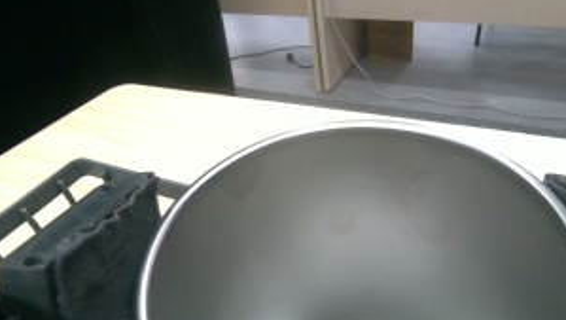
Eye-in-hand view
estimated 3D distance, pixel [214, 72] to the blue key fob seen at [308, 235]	No blue key fob in view.
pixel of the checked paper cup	No checked paper cup in view.
